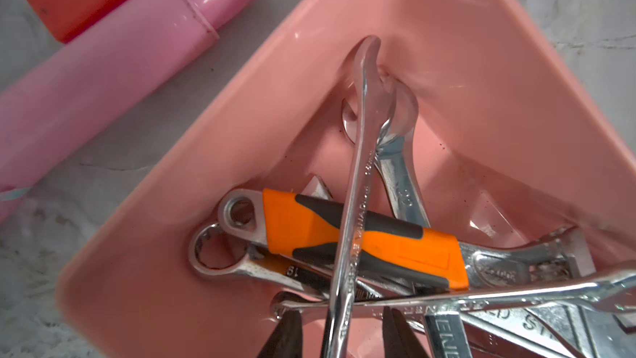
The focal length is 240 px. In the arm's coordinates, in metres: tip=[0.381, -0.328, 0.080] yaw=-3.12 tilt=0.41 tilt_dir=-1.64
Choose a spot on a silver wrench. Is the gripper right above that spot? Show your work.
Silver wrench: at (334, 346)
Going straight down, the gripper lands at: (344, 321)
Offset right in the image ≈ -0.004 m
Offset up in the image ≈ -0.003 m
Image right, in the arm's axes = (cos(yaw), sin(yaw)) = (cos(-3.12), sin(-3.12)) = (-1.000, -0.022)
Image up, in the arm's axes = (-sin(yaw), cos(yaw)) = (0.022, -1.000)
Move = offset right * image right + offset up * image up = -0.004 * (-1.000, -0.022) + (-0.003) * (0.022, -1.000) = (0.004, 0.003) m
Goal = tip + move = (0.381, -0.328) + (0.004, 0.003) = (0.385, -0.325) m
Distance to move = sqrt(0.004^2 + 0.003^2) = 0.005 m
Lined up (within 0.02 m)? 0.005 < 0.02, so yes
